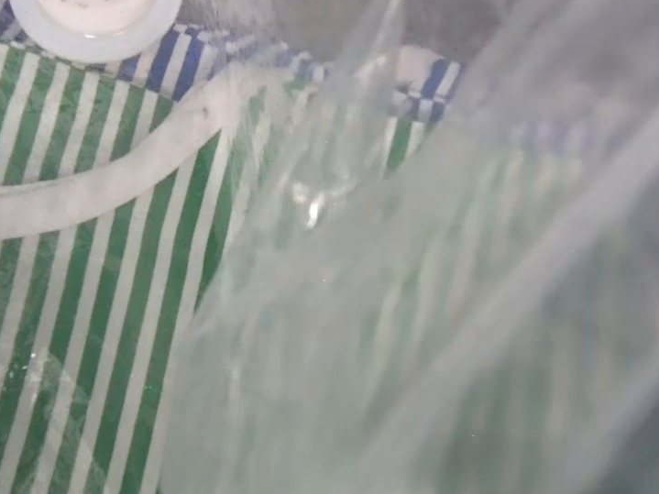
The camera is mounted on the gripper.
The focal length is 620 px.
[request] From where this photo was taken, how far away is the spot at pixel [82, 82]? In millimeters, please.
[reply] 181 mm
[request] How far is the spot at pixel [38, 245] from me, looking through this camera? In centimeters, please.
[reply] 16.3 cm
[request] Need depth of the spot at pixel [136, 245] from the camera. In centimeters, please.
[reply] 17.1 cm
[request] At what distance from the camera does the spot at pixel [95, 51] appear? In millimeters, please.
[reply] 187 mm
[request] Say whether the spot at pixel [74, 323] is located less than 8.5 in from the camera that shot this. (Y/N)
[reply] Y
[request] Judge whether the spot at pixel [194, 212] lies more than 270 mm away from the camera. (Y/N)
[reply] N
